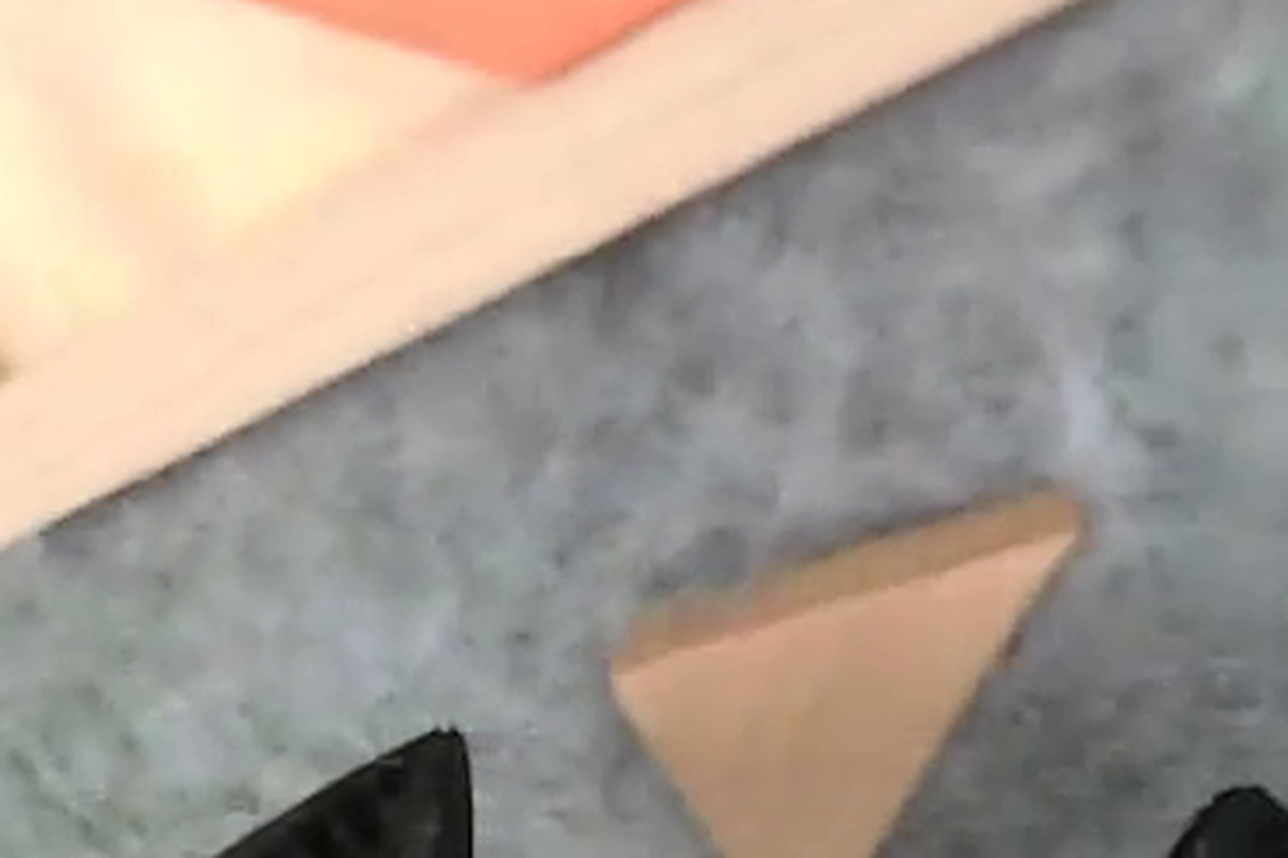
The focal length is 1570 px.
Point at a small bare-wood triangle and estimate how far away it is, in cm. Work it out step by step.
Location: (841, 705)
Endpoints: (725, 591), (947, 737)
Apparent span = sqrt((947 - 725)**2 + (737 - 591)**2) = 266 px
Physical span ~ 2.0 cm
Distance = focal length * physical span / apparent span = 1570 * 2.0 / 266 = 11.8 cm
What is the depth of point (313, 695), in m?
0.138
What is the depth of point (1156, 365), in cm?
10.8
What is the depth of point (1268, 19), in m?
0.096
